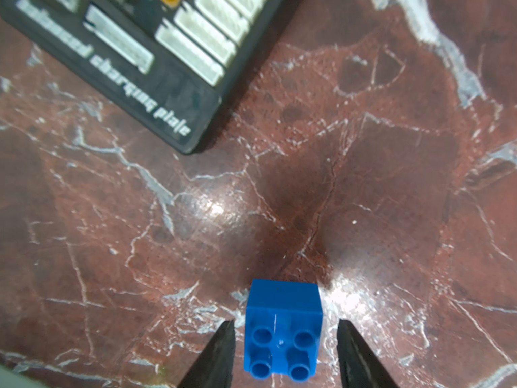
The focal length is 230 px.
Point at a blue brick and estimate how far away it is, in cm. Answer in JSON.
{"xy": [284, 315], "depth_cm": 9.0}
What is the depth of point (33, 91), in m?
0.088
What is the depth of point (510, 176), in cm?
9.4
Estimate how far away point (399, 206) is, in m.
0.098
